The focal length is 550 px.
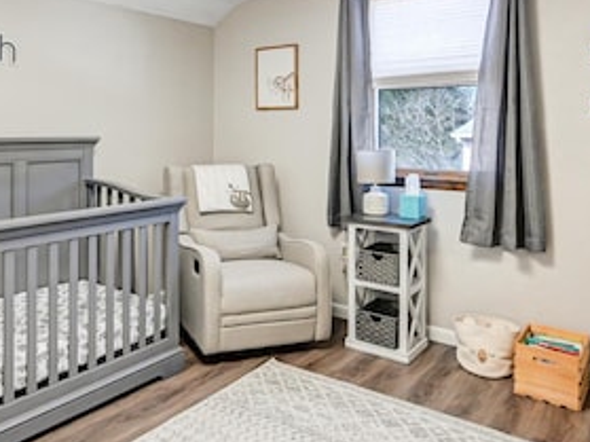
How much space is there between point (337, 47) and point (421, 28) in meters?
0.52

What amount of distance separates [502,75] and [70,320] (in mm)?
2449

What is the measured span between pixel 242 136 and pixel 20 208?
178cm

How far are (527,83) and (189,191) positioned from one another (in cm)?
201

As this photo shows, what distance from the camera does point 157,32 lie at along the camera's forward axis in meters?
3.56

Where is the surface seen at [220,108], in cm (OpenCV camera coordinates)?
(-59, -88, 412)

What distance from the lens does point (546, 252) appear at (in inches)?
125

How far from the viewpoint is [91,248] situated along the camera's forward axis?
7.82 ft

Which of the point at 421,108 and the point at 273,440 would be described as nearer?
the point at 273,440

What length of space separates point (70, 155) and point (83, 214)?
925 mm

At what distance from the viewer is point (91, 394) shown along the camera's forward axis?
95.6 inches

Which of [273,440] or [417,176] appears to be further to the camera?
[417,176]

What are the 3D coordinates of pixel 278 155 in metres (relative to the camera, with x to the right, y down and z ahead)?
(-0.15, -0.49, 3.93)

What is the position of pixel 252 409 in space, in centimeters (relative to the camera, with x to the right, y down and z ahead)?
(-22, 81, 259)

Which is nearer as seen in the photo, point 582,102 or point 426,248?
point 582,102

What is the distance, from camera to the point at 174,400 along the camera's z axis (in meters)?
2.62

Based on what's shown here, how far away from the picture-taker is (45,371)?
225 cm

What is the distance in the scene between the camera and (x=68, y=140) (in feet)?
9.63

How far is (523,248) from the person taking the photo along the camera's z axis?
10.4ft

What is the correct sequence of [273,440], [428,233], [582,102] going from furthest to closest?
[428,233] → [582,102] → [273,440]

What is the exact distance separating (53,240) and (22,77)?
3.87ft

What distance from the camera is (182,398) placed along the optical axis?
2650 millimetres

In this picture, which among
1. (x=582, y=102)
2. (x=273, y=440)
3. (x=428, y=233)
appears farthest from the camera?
(x=428, y=233)
